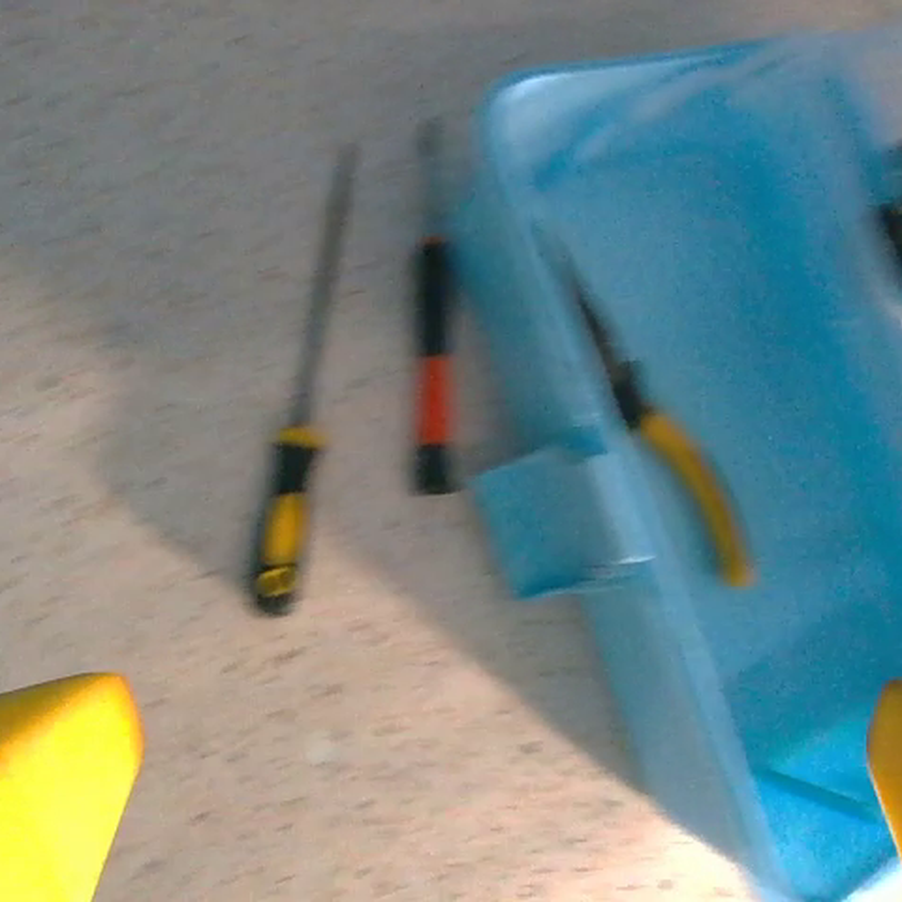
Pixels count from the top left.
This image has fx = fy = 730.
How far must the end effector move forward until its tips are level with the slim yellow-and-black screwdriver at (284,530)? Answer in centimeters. That'd be 12.6 cm.
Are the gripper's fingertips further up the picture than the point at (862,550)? No.
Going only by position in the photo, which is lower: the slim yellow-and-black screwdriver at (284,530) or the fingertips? In the photo, the fingertips appear lower than the slim yellow-and-black screwdriver at (284,530).
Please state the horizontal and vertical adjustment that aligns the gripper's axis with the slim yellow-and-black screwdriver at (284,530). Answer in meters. It's 0.069 m to the left and 0.055 m down in the gripper's frame.
